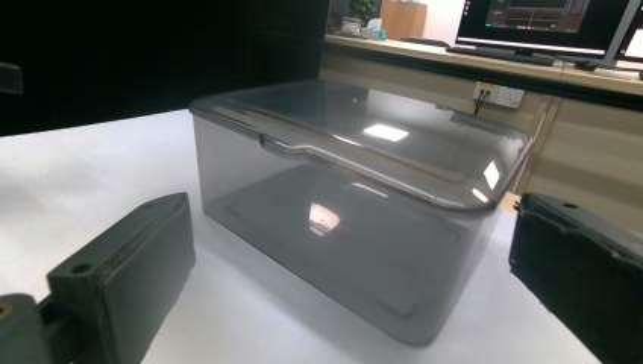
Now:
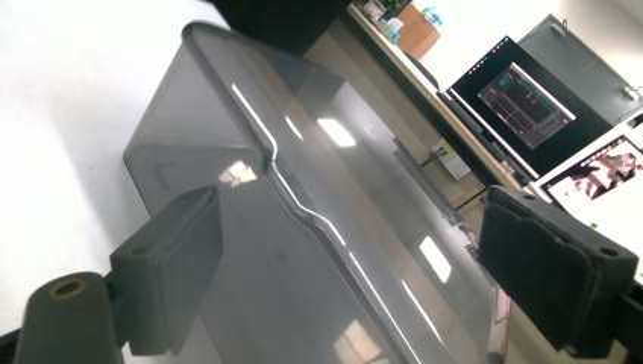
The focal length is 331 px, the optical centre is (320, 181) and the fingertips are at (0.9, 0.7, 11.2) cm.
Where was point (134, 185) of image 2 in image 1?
[220, 227]
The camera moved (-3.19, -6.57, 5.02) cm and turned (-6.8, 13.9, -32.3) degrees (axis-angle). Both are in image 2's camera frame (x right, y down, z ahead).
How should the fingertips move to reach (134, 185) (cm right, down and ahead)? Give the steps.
Match in image 1: (220, 227)
Lens distortion: small
Without the rotation = (220, 227) rotated by (6.8, -13.9, 32.3) degrees = (128, 101)
Parallax in y = 101 - 185 = -84 px
Pixels from centre = 101 - 181 = -80 px
Depth = (focal length * move down - pixels from centre * move ahead) / parallax = (331 * (-6.57) - (-80) * 5.02) / (-84) = (-2174.67 - (-401.6)) / (-84) = -1773.07 / (-84) = 21.1 cm
Right of the camera: about -12.0 cm
Down from the camera: about 0.3 cm
From the fingertips = (right, down, depth) - fingertips = (-12.0, 0.3, 21.1) - (0.9, 0.7, 11.2) = (-12.9, -0.4, 9.9) cm
Between the fingers? no
